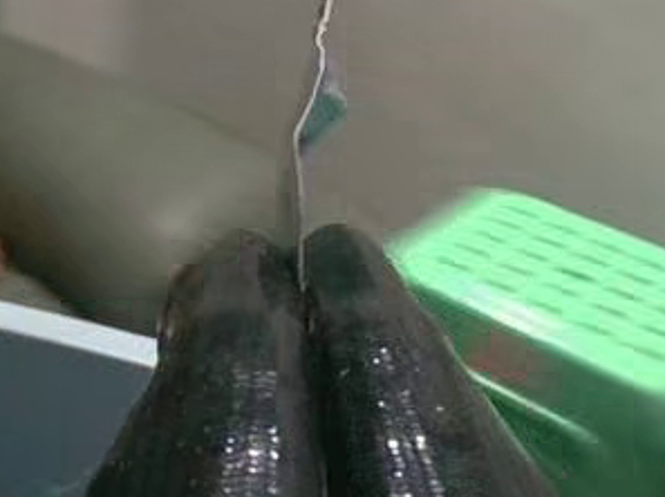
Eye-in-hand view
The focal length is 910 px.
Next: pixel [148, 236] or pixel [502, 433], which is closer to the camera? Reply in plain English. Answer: Pixel [502, 433] is closer to the camera.
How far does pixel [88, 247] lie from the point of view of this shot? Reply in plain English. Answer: 82.7 centimetres.
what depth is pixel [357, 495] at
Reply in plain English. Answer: Roughly 6.3 centimetres from the viewpoint.
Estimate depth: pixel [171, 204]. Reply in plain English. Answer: 83.8 centimetres, roughly.
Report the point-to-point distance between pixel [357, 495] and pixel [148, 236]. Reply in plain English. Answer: About 77.5 centimetres.
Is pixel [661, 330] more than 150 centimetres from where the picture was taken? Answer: no
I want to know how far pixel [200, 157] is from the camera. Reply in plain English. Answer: Its depth is about 88.9 centimetres.
